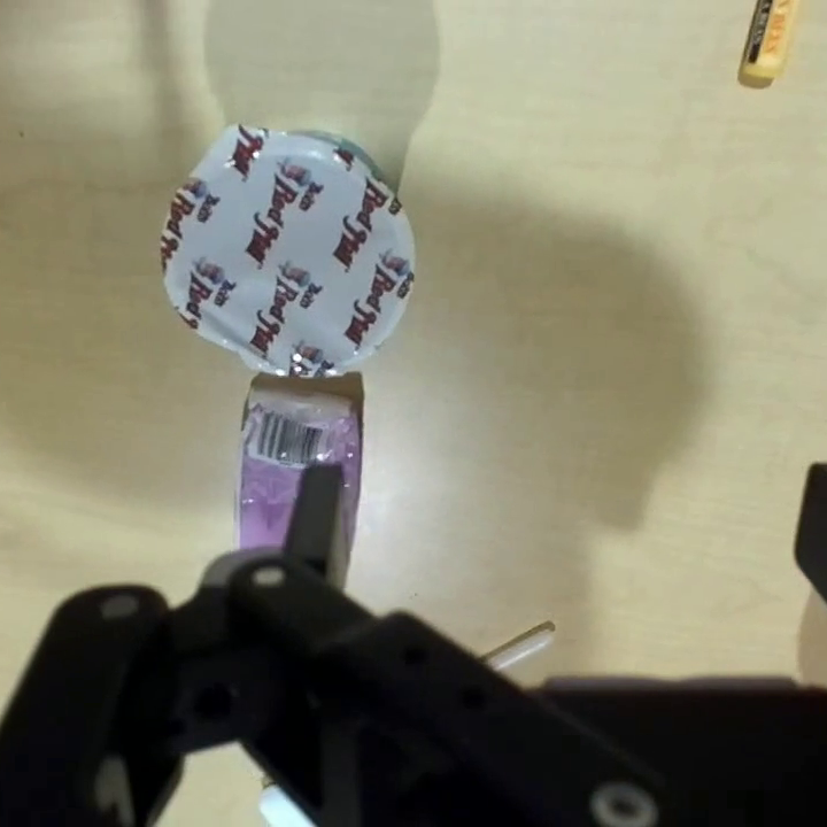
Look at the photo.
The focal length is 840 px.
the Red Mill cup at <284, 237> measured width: 0.094 meters
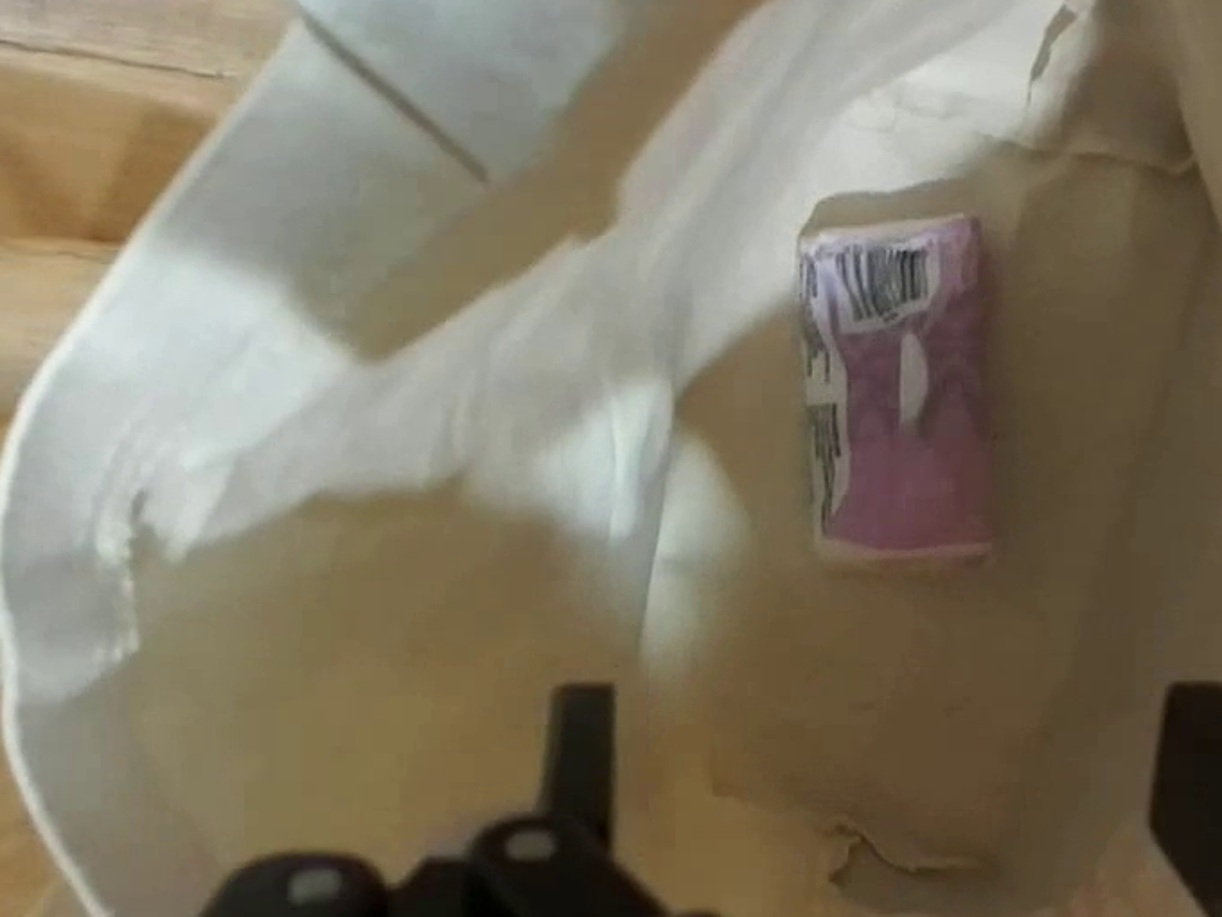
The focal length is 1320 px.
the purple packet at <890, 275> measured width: 0.058 meters
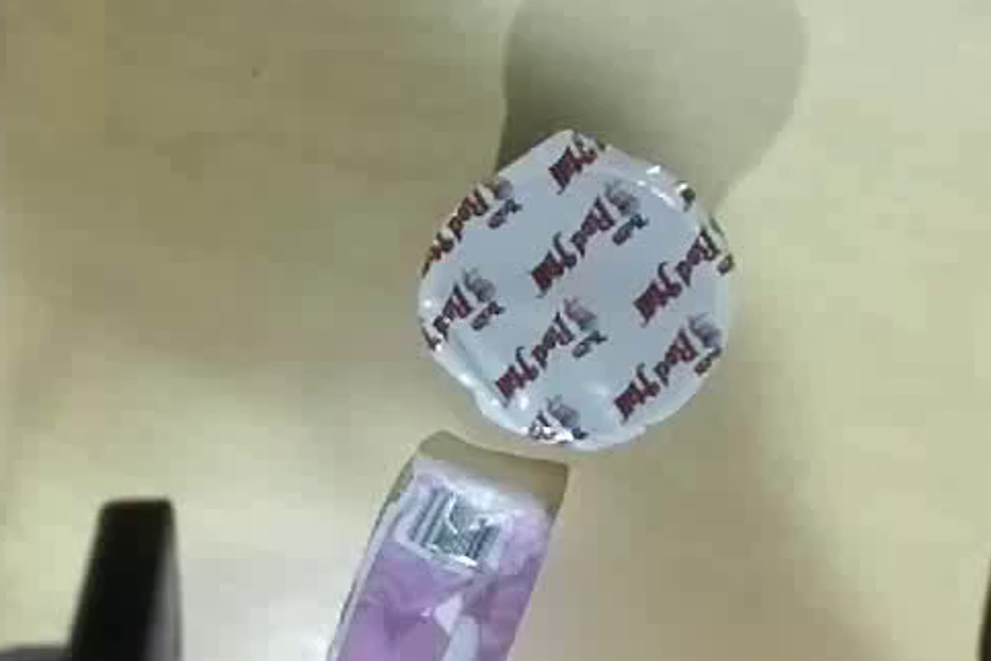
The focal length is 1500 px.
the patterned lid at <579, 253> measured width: 0.093 meters
